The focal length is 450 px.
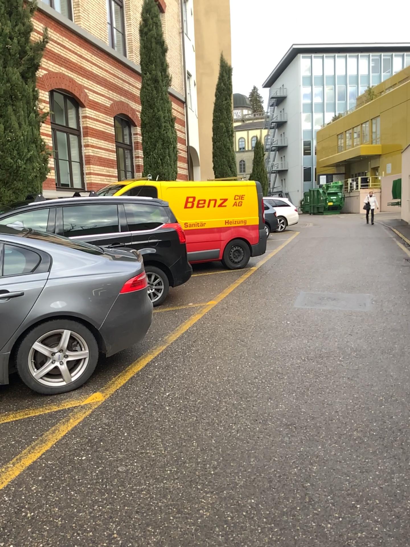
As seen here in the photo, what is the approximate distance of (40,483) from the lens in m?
2.55

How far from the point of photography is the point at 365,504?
2.29 m

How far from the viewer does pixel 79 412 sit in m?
3.38

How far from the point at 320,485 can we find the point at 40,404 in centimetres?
218

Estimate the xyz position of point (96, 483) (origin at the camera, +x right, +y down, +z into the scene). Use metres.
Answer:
(-0.60, 1.20, 2.53)

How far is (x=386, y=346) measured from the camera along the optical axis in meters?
4.45

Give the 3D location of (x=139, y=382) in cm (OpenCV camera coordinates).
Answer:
(-56, 99, 389)

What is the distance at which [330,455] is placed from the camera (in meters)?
2.72

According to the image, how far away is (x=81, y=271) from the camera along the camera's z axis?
3912mm

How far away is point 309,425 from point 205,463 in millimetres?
827

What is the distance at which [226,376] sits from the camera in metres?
3.98

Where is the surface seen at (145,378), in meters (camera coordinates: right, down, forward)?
(-0.52, 0.97, 3.98)

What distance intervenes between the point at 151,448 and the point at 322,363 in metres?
1.95

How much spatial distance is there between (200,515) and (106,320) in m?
1.96

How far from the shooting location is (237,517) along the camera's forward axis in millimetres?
2234

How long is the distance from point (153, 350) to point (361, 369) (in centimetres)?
202

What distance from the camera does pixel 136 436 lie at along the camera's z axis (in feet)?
9.90

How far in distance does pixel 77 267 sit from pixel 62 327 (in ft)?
1.97
